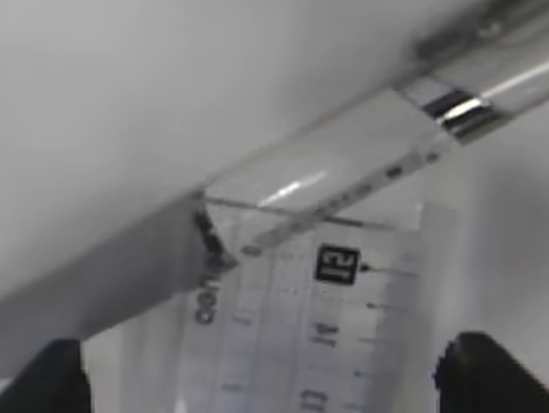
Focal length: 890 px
Q1. Pixel <149, 131> — depth?
A1. 128 millimeters

Q2. What's the depth to pixel <133, 115>?
A2. 128 millimeters

Q3. Now find how far pixel <411, 170> is from pixel <133, 115>.
A3. 40 millimeters

